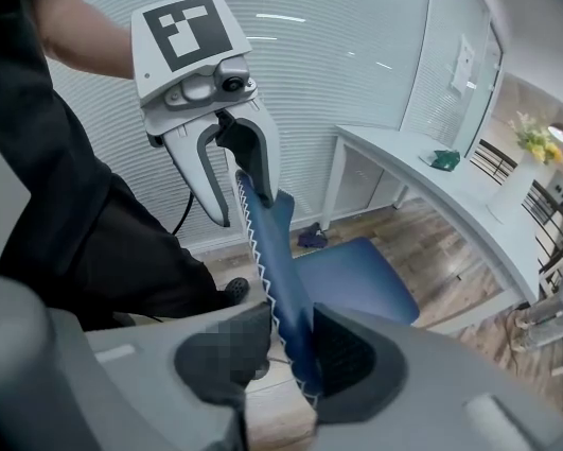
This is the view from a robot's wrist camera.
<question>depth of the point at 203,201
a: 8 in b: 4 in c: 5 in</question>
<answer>c</answer>
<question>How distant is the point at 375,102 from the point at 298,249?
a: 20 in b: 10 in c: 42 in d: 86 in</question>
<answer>c</answer>
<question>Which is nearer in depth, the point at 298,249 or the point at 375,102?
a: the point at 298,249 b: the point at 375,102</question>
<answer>b</answer>
